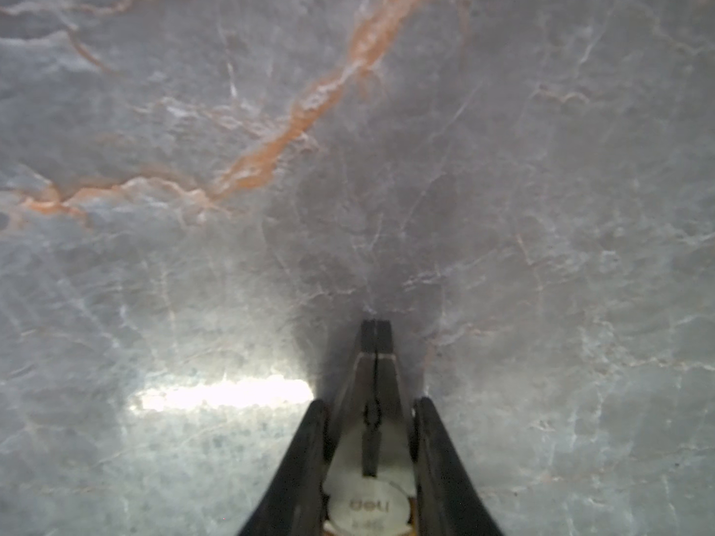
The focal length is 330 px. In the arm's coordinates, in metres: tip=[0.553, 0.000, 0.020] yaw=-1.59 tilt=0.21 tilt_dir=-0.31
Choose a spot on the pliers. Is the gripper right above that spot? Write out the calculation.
Pliers: pixel (370, 475)
Spot straight below the gripper: (366, 421)
Gap right in the image ≈ 0.000 m
Gap up in the image ≈ 0.000 m
Image right, in the arm's axes = (cos(yaw), sin(yaw)) = (cos(-1.59), sin(-1.59)) = (-0.019, -1.000)
Image up, in the arm's axes = (-sin(yaw), cos(yaw)) = (1.000, -0.019)
Move = gap right * image right + gap up * image up = 0.000 * (-0.019, -1.000) + 0.000 * (1.000, -0.019) = (0.000, 0.000) m
Target = tip + move = (0.553, 0.000) + (0.000, 0.000) = (0.553, 0.000) m
Distance to move = sqrt(0.000^2 + 0.000^2) = 0.000 m
Lined up (within 0.02 m)? 0.000 < 0.02, so yes
